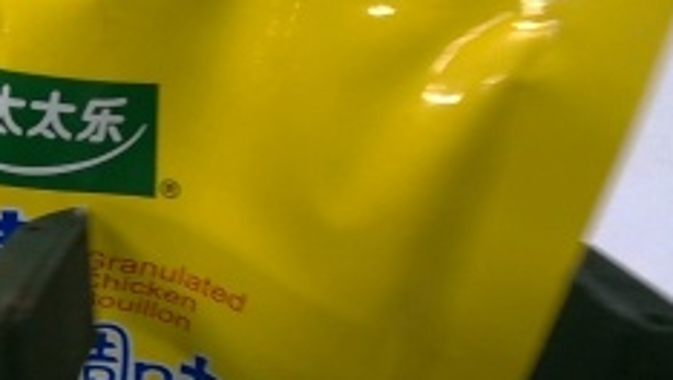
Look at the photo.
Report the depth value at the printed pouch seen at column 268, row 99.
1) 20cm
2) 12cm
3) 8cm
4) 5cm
3

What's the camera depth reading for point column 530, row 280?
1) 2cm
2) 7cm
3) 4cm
2

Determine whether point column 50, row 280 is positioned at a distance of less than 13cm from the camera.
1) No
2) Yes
2

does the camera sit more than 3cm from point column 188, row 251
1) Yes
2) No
1

